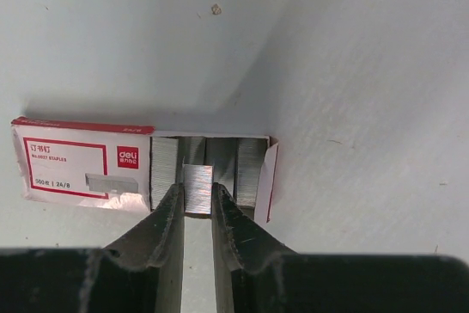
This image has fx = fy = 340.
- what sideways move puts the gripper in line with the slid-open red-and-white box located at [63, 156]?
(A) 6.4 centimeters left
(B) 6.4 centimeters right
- A
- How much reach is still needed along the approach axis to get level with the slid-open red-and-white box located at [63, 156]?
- 1.7 centimeters
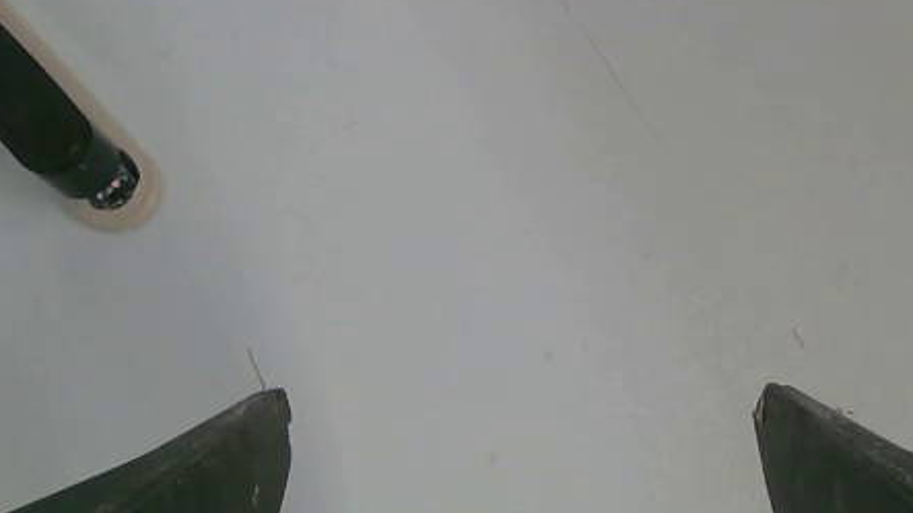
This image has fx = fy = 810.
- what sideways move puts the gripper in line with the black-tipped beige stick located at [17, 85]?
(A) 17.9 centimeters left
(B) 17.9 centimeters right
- A
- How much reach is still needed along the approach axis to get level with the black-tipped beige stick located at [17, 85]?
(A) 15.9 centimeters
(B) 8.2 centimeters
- A
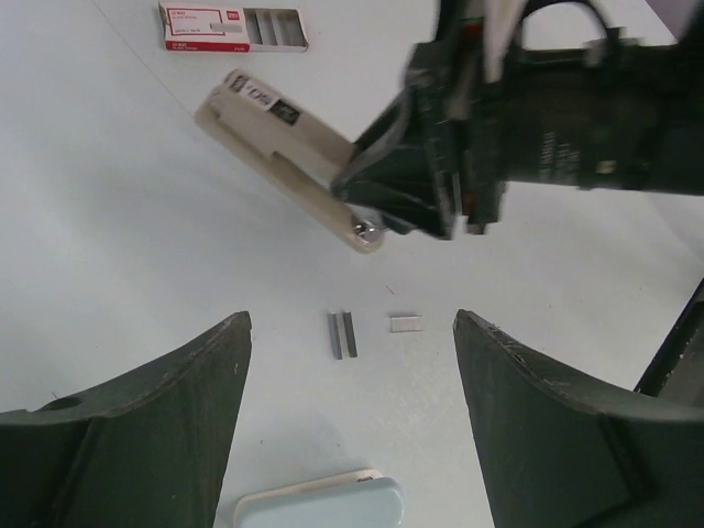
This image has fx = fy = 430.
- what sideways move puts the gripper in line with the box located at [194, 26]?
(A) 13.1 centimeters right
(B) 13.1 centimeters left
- B
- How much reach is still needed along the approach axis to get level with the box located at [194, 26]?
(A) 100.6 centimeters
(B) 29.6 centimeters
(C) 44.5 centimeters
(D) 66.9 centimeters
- B
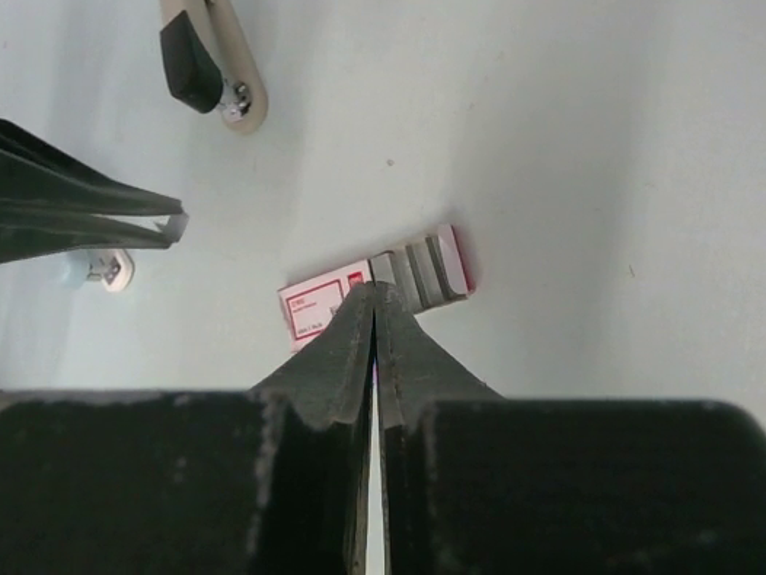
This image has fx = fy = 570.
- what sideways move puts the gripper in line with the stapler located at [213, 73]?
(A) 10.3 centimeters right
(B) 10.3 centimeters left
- B
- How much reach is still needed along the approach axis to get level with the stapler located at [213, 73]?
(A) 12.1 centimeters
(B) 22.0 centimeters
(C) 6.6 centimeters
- B
